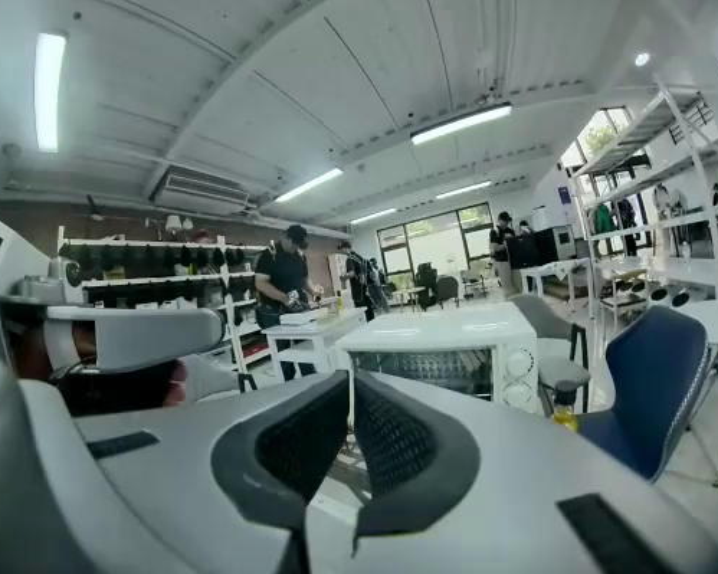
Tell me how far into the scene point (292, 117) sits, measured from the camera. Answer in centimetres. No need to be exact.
Somewhere near 190 centimetres.

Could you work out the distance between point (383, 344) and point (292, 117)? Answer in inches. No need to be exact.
roughly 101 inches

